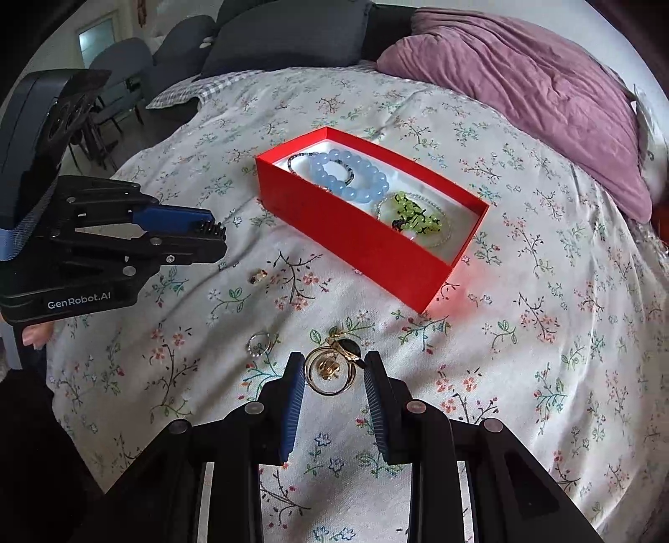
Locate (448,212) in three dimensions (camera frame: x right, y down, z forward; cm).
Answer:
(9.1, -6.6, 18.7)

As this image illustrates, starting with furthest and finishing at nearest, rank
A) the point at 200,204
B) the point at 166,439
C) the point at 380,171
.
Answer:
the point at 200,204 > the point at 380,171 > the point at 166,439

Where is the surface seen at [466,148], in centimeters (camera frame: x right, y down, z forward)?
(18.3, -20.2, 28.4)

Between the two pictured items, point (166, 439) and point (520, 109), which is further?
point (520, 109)

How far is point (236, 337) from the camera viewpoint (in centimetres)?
17.0

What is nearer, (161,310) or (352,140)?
(161,310)

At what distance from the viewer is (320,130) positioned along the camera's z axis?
0.727 ft

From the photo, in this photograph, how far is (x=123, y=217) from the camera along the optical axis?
0.410 ft

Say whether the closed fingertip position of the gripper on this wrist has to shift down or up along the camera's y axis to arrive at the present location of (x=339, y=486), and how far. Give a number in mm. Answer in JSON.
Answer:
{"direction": "down", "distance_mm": 75}

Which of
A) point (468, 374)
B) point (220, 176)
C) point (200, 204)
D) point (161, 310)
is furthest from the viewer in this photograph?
point (220, 176)

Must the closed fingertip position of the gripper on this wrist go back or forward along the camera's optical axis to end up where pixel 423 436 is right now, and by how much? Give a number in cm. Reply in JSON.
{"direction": "back", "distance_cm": 7.0}

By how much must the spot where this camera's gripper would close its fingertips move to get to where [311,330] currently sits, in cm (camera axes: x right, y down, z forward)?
(-1.7, -1.1, 4.6)

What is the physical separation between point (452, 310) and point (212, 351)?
17.8 centimetres

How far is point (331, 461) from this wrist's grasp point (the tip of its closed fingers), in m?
0.063

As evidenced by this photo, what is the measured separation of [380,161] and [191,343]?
22.2 cm

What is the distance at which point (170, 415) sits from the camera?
13.4cm

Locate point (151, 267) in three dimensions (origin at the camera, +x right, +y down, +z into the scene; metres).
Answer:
(-0.091, -0.013, 0.103)

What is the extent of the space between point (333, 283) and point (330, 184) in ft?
0.265

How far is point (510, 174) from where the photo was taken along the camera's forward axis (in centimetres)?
26.6

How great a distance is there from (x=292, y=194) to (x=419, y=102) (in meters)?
0.318

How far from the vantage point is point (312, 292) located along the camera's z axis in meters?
0.186

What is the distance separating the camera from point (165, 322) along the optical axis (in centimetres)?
17.0

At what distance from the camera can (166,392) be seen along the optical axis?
0.473 ft

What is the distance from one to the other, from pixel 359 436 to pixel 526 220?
0.283 metres

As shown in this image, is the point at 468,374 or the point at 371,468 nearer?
the point at 371,468

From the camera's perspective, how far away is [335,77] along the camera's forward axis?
39.3 centimetres

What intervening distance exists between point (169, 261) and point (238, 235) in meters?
0.101
